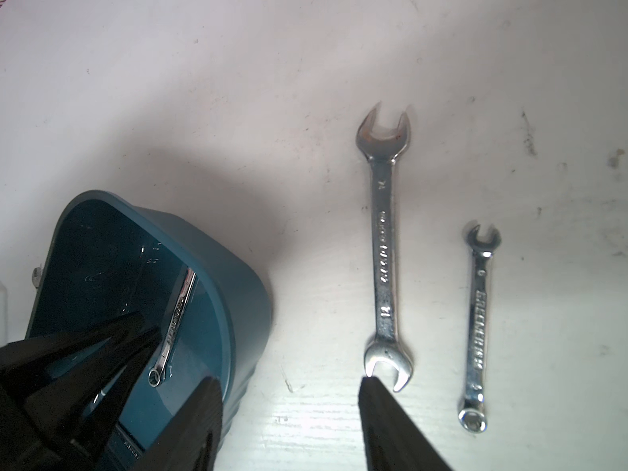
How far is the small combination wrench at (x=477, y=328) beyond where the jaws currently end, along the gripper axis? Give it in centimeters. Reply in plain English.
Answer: Looking down the gripper's axis, the fingertips are behind the small combination wrench at (x=477, y=328) by 4.2 cm.
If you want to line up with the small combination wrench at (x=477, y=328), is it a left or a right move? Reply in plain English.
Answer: Compared with the jaws, the small combination wrench at (x=477, y=328) is off to the right.
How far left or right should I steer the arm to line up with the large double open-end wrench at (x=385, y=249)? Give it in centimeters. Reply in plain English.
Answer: The left/right gap between the gripper fingers and the large double open-end wrench at (x=385, y=249) measures 5.5 cm right.
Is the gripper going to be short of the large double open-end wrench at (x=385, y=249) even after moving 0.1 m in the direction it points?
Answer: no
